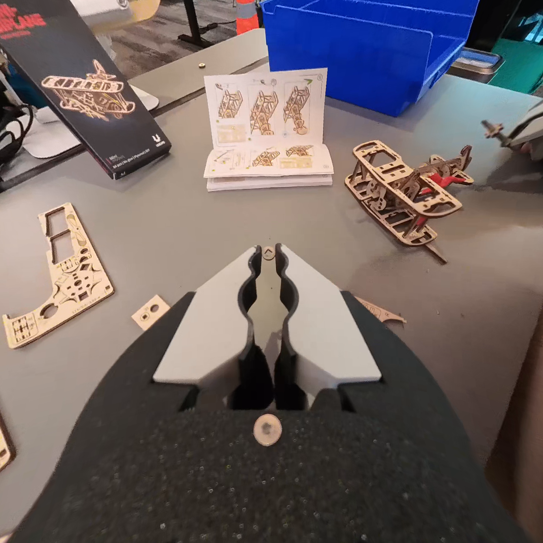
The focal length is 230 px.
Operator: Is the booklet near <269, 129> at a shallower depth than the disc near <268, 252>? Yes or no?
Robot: No.
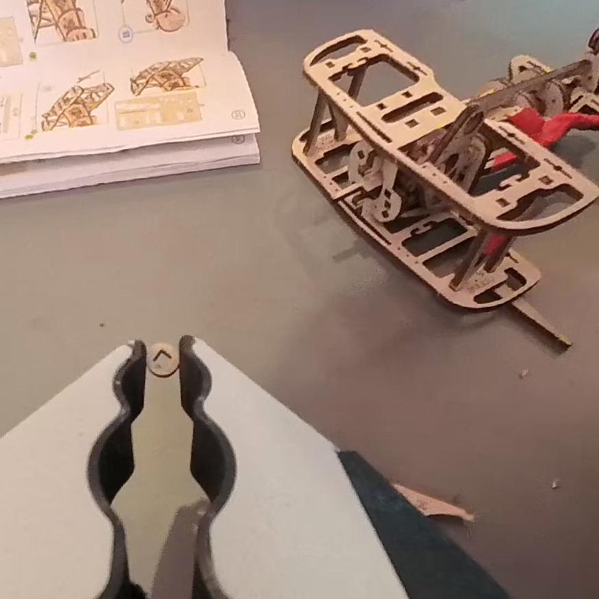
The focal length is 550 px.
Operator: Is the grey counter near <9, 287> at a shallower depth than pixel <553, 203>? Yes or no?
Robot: Yes.
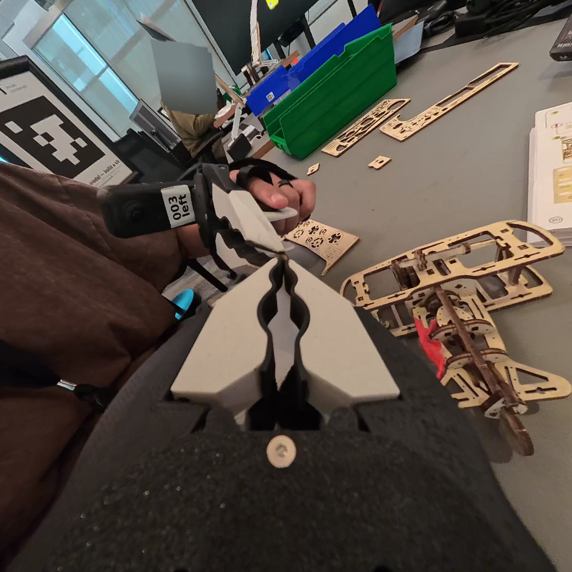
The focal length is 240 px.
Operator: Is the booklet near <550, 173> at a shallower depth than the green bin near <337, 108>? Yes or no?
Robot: Yes.
